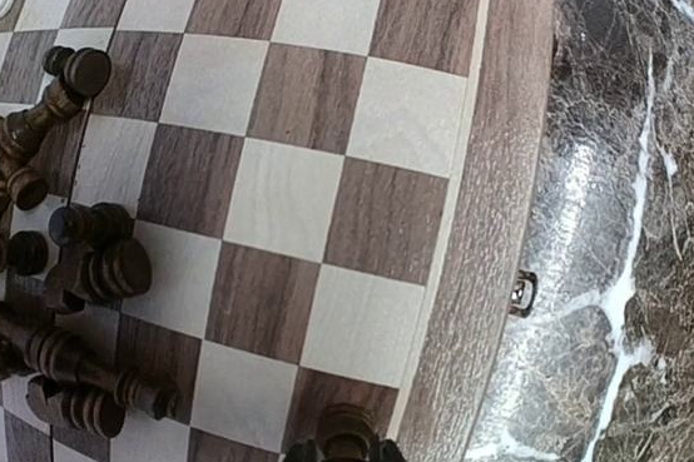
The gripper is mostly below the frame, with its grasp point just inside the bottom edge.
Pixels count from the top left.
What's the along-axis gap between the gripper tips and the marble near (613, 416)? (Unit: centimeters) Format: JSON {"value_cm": 3.0}
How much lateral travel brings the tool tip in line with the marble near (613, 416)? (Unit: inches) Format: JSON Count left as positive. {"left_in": -4.2}
